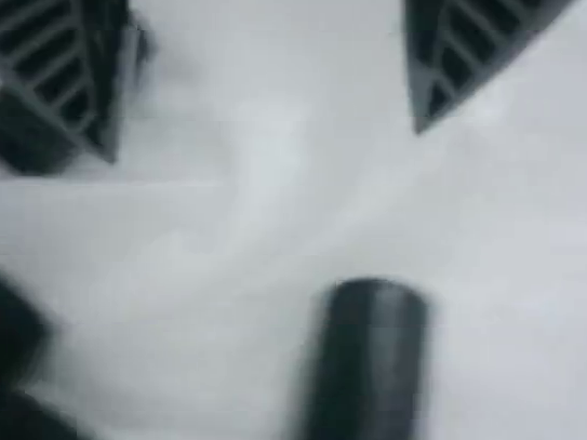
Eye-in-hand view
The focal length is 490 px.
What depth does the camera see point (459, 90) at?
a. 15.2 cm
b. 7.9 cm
b
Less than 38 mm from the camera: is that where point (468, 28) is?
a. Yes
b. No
b
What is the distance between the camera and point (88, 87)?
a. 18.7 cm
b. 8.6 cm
b
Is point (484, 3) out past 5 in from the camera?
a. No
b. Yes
a
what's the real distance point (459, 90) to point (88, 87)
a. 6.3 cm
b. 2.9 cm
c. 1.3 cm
a
